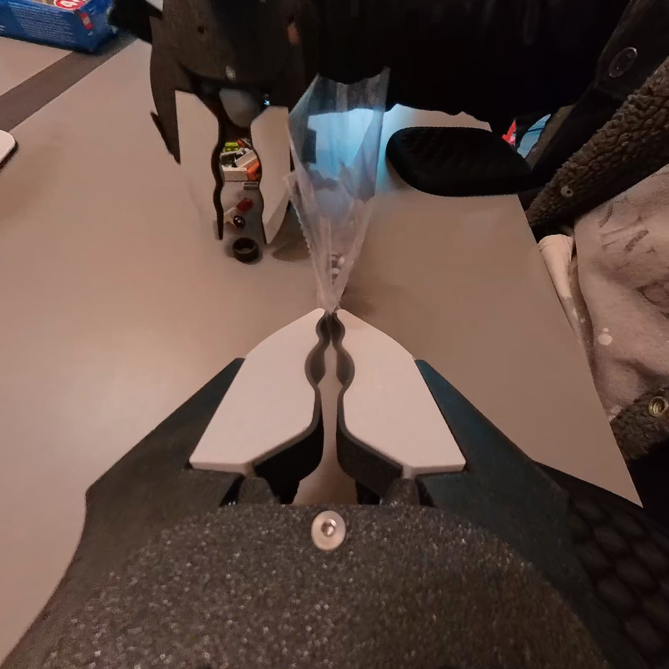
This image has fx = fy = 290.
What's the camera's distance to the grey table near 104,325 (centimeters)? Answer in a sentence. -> Seen from the camera, the grey table near 104,325 lies at a depth of 19.7 cm.
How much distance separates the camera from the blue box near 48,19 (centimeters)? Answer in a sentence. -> The blue box near 48,19 lies at roughly 36.7 cm from the camera.
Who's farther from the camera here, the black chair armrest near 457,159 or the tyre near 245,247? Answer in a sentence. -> In this photo, of the black chair armrest near 457,159 and the tyre near 245,247, the more distant one is the black chair armrest.
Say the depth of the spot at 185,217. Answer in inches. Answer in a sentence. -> The spot at 185,217 lies at roughly 10.3 in from the camera.
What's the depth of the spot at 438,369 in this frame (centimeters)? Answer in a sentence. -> The spot at 438,369 sits 21.7 cm from the camera.
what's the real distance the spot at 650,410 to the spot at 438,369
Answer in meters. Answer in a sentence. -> Measured point to point, the spot at 650,410 and the spot at 438,369 are 0.134 m apart.
